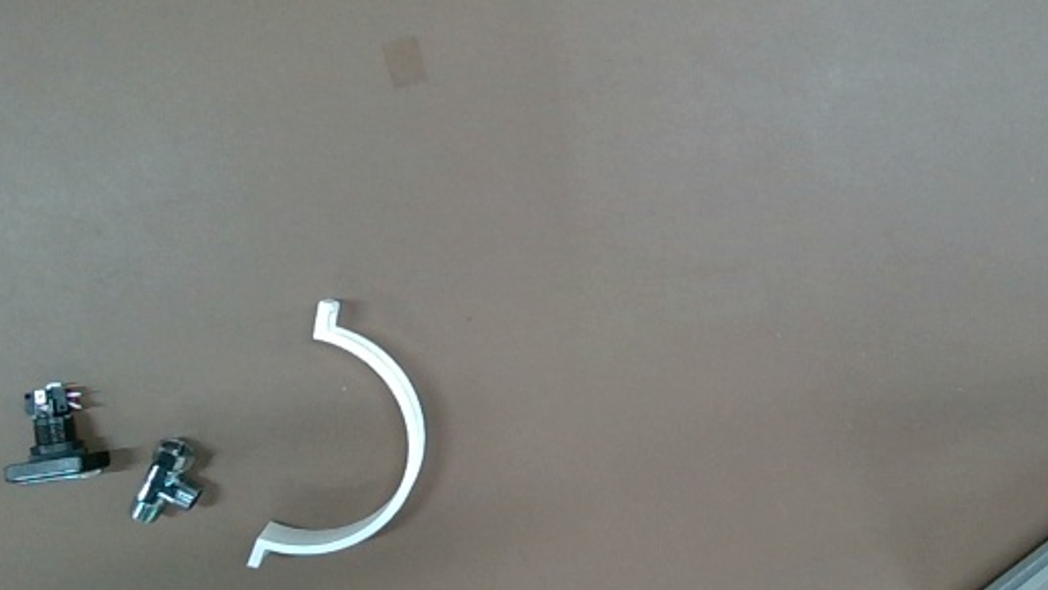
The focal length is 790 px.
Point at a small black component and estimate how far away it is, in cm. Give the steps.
Pixel: (62, 458)
Endpoints: (47, 385), (58, 478)
Apparent size = √((58 - 47)² + (478 - 385)²) = 94 px
True size ≈ 6.3 cm
Distance = focal length × true size / apparent size = 790 × 6.3 / 94 = 52.9 cm
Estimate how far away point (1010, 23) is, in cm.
53.2
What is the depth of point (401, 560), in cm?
56.8
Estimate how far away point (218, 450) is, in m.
0.55
